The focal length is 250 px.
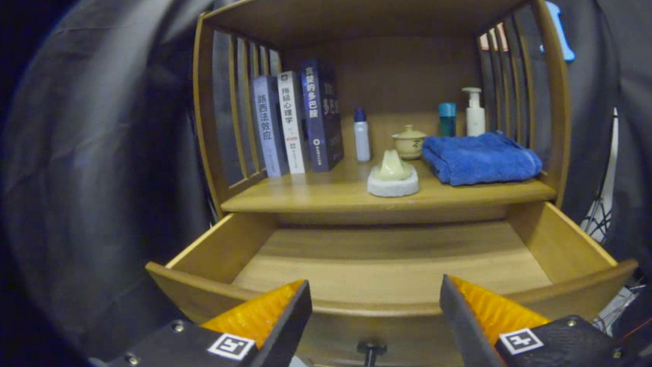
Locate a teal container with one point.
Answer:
(447,119)

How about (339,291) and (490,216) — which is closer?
(339,291)

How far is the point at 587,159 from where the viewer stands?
1.712 feet

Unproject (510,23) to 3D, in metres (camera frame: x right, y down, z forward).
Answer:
(0.335, -0.376, 0.295)

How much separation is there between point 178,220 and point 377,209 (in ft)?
2.11

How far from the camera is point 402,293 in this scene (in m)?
0.31

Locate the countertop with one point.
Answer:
[309, 198]

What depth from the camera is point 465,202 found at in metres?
0.30

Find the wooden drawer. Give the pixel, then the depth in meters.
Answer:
(570, 248), 0.197 meters

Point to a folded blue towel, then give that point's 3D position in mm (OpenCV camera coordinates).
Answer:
[481, 158], at (230, -44, 324)

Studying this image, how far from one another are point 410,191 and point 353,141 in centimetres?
34.8

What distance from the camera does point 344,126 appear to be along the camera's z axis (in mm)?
647

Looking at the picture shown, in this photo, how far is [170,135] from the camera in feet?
2.13

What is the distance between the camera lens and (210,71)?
36.3cm

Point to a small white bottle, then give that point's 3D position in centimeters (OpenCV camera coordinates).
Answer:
(360,136), at (7.7, -12.3, 56.2)

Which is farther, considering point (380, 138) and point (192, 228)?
point (192, 228)

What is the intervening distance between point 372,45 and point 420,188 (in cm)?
46.5

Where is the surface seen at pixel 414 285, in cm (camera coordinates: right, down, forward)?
(12.0, 16.9, 31.7)

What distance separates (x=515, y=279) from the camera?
26.5 centimetres

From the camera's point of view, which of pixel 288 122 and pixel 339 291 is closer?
pixel 339 291

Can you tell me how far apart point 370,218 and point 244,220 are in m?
0.24

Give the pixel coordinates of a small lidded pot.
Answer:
[409,141]

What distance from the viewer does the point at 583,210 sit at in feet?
1.90
